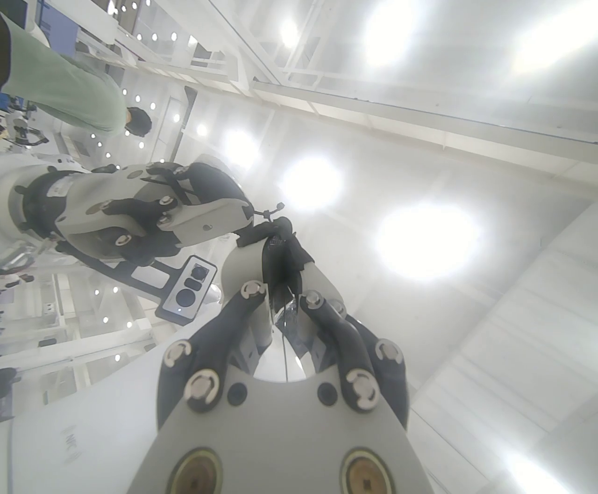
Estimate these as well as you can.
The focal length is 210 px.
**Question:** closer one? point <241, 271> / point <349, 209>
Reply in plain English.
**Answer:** Going with point <241, 271>.

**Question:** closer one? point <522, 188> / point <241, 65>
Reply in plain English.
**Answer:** Going with point <522, 188>.

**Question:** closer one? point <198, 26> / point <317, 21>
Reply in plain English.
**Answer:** Going with point <198, 26>.

